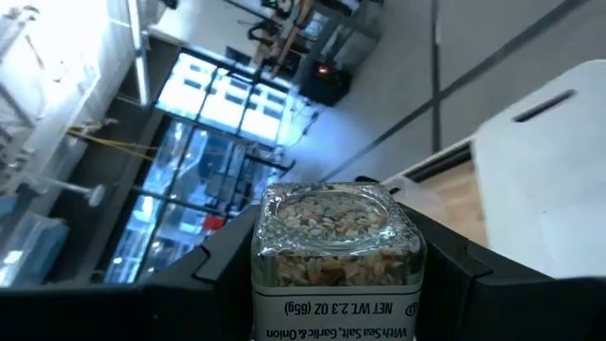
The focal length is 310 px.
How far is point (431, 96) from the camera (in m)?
2.084
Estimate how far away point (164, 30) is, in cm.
455.2
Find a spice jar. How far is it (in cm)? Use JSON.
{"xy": [338, 256], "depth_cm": 6.8}
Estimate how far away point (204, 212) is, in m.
4.425
